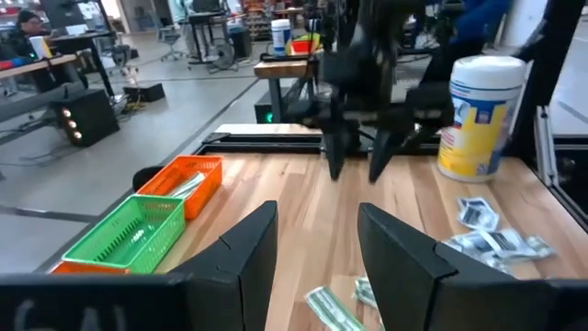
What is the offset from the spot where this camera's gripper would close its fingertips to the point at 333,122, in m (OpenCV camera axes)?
(0.034, -0.072, 0.240)

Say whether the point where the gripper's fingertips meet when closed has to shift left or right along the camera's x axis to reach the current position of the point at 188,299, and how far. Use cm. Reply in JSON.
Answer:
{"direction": "left", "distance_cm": 2.3}

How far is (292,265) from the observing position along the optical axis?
43.4 centimetres

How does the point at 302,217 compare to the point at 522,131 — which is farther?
the point at 522,131

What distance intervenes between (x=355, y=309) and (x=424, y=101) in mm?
255

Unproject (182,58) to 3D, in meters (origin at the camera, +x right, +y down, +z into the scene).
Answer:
(-2.258, -2.181, 5.899)

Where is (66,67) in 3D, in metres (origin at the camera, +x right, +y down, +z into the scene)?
(-2.467, -1.080, 3.169)

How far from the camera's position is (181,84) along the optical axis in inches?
193.22

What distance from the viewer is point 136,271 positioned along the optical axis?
400mm

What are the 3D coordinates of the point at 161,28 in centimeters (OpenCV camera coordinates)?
(-251.4, -261.4, 551.9)

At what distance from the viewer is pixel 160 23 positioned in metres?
5.50

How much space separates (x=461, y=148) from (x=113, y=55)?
566.0 centimetres

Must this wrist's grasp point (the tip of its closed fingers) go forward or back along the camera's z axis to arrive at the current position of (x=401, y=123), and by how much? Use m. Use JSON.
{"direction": "forward", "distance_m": 0.205}

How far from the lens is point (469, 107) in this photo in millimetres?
495

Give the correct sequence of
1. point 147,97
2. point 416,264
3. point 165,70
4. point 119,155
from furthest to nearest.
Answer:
point 165,70 → point 147,97 → point 119,155 → point 416,264

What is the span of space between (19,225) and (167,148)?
121.7cm

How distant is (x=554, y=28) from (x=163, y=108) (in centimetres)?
412.6

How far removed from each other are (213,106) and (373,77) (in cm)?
372.2

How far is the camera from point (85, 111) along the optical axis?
3.02 metres

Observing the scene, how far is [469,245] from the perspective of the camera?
41.8 centimetres

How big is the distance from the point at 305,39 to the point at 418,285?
2.04 meters

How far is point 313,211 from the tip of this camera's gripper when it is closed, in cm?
43.0

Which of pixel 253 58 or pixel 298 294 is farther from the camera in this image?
pixel 253 58

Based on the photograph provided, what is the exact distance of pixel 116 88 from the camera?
4.33 metres

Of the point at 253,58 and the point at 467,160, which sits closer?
the point at 467,160

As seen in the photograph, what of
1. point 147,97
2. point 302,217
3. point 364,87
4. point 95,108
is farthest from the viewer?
point 147,97

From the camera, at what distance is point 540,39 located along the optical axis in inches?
20.02
